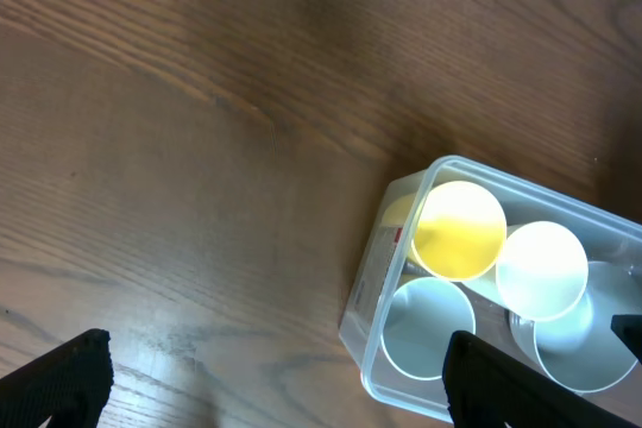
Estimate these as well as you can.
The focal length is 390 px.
Is the container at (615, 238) inside 20 centimetres of the manipulator's finger tips? Return a boolean. False
Is the white cup at (572, 344) on the gripper's right or left side? Answer in a sentence. I'm going with right.
What depth would a depth sensor at the camera report for the white cup at (572, 344)? Tell me briefly. Looks like 38.0 centimetres.
